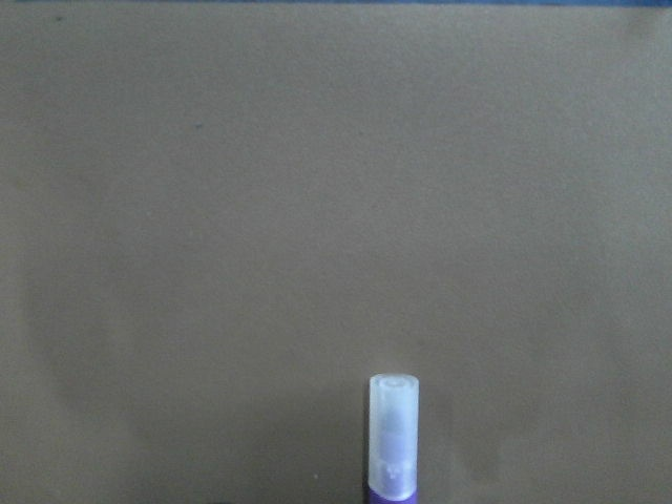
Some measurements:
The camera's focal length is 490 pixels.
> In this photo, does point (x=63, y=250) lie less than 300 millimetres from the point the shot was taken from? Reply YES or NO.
YES
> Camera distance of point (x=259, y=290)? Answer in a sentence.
Point (x=259, y=290) appears at a camera distance of 159 millimetres.
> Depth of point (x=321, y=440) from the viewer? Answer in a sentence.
In camera coordinates, point (x=321, y=440) has a depth of 163 millimetres.
